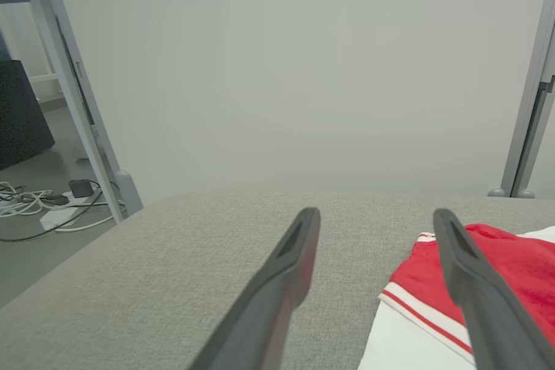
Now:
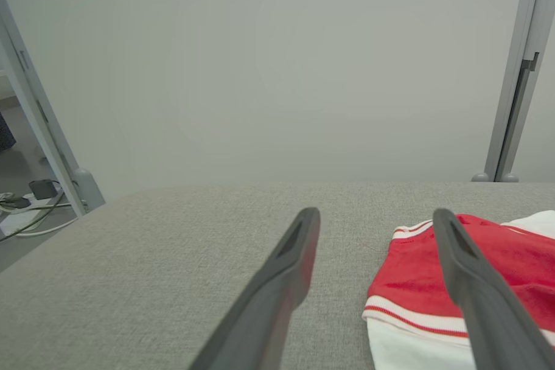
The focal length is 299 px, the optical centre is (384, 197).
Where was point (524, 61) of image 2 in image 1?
[542, 83]
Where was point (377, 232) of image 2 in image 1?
[401, 239]
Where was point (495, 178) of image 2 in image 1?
[511, 193]
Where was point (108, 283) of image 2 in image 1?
[167, 272]
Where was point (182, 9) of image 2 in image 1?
[226, 30]
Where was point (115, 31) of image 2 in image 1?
[164, 47]
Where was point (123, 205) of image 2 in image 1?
[171, 205]
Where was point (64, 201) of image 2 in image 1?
[101, 200]
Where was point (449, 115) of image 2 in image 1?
[468, 133]
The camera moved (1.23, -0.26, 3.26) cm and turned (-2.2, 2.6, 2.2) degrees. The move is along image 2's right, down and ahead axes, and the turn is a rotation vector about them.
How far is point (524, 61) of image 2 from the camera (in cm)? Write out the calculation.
Match in image 1: (542, 83)
Lens distortion: small
Corrected for the turn = (542, 83) rotated by (2.2, -2.6, -2.2) degrees = (523, 67)
Disparity in y = 67 - 61 = 6 px, too small to triangulate
Depth ≈ 58.6 cm
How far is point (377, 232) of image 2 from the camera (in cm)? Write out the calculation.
Match in image 1: (401, 239)
Lens distortion: small
Corrected for the turn = (401, 239) rotated by (2.2, -2.6, -2.2) degrees = (389, 227)
Disparity in x = 389 - 377 = 12 px
Pixels from centre = 389 - 384 = 5 px
Depth = (focal length · move right - pixels from centre · move ahead) / disparity = (299 · 1.23 - 5 · 3.26) / 12 = (367.77 - 16.3) / 12 = 351.47 / 12 = 29.3 cm
